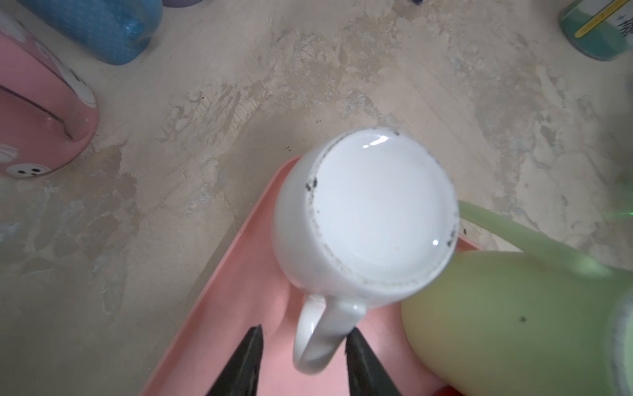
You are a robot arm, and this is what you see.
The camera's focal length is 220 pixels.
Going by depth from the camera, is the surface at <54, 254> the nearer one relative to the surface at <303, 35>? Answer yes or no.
Yes
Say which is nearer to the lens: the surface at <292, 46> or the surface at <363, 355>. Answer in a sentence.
In the comparison between the surface at <292, 46> and the surface at <363, 355>, the closer to the camera is the surface at <363, 355>.
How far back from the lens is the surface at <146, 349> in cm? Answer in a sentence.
The distance between the lens and the surface at <146, 349> is 14.5 cm.
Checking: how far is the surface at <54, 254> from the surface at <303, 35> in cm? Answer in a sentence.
A string stretched from the surface at <54, 254> to the surface at <303, 35> would measure 26.5 cm.
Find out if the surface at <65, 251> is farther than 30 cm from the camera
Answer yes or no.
No
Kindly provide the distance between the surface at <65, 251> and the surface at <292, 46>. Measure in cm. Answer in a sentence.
The distance separating the surface at <65, 251> and the surface at <292, 46> is roughly 24.2 cm.
